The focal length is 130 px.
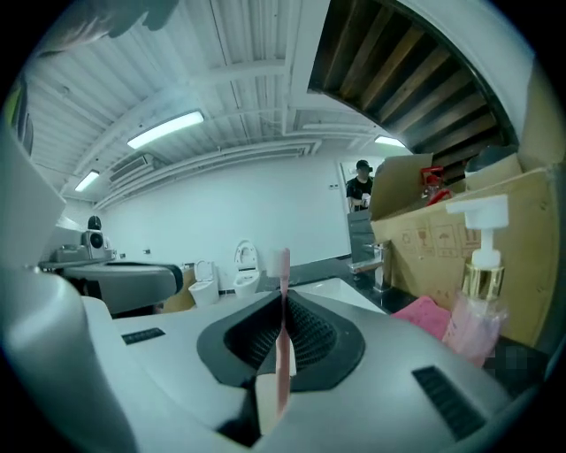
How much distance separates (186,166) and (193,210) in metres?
0.836

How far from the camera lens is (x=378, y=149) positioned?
2.677 m

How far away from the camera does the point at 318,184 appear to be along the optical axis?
253.1 cm

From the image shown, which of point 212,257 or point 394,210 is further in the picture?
point 212,257

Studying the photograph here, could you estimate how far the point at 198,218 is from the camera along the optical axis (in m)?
2.331

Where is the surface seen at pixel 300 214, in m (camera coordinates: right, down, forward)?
(0.307, -0.211, 2.475)

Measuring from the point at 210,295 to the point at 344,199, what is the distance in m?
3.026

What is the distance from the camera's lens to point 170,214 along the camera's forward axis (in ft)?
7.495

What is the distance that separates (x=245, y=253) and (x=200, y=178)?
1.765m

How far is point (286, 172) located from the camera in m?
2.496

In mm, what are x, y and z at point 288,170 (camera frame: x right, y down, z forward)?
(97, -1086, 2502)

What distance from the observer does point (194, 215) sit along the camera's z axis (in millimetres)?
2327

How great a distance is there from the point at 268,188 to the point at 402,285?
2411 millimetres

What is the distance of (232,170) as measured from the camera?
2.419 metres

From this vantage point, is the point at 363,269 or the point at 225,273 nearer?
the point at 363,269

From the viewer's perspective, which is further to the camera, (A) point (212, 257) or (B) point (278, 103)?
(A) point (212, 257)

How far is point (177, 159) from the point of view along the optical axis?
2.190 m
